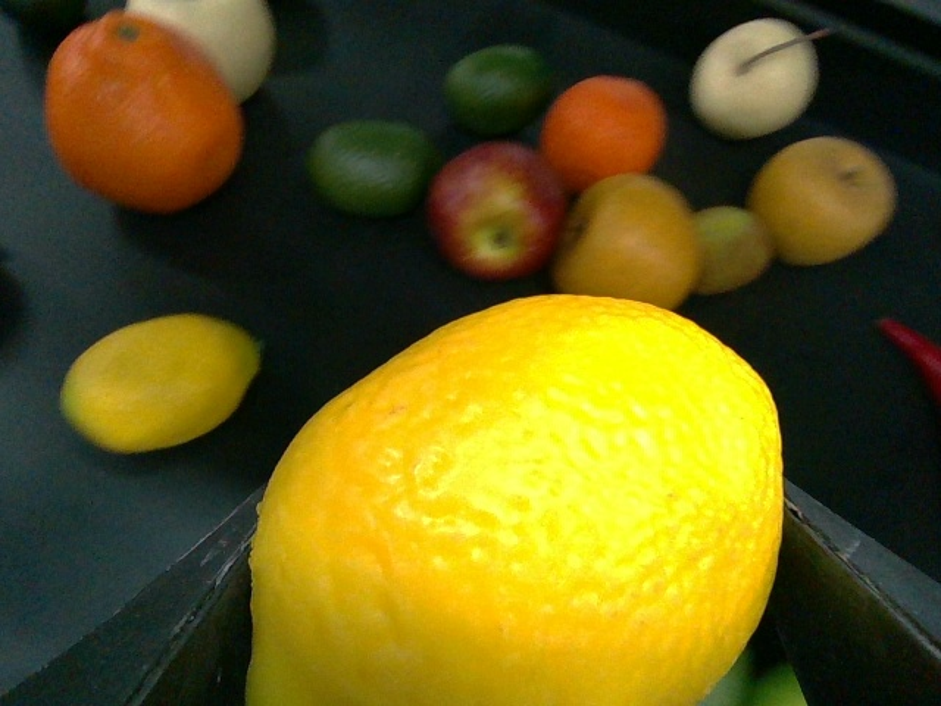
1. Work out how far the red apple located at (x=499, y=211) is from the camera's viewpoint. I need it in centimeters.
31.9 cm
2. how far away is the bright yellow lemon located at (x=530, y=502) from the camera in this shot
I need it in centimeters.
6.2 cm
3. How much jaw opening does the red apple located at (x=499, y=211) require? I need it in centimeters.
7.7 cm
